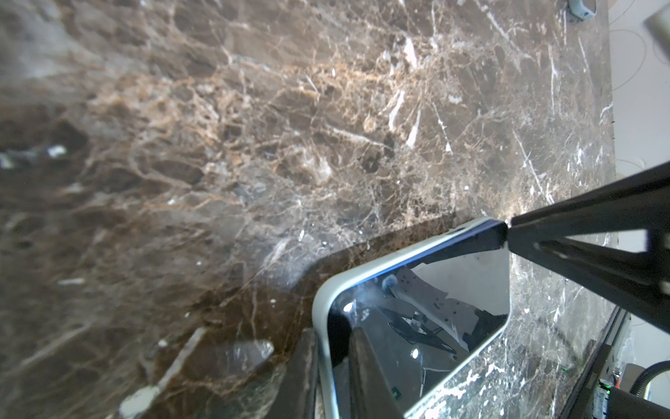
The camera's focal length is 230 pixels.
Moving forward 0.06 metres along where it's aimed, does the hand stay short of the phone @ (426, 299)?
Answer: No.
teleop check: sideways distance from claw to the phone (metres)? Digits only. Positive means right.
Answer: 0.052
